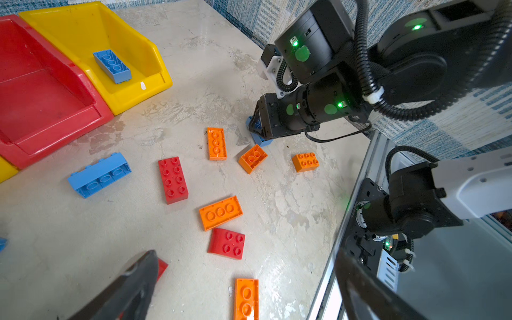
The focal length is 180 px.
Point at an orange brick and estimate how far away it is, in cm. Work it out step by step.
Position in the image: (223, 211)
Edge pixels: (201, 220), (239, 205)
Size in the image = √((239 − 201)² + (220 − 205)²) = 41 px
True size ≈ 6.3 cm
Distance = focal length × true size ÷ size in the image = 180 × 6.3 ÷ 41 = 27.7 cm
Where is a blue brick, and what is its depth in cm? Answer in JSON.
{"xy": [88, 181], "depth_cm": 22.7}
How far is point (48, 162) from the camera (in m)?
0.250
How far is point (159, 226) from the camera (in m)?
0.255
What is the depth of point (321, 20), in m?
0.174
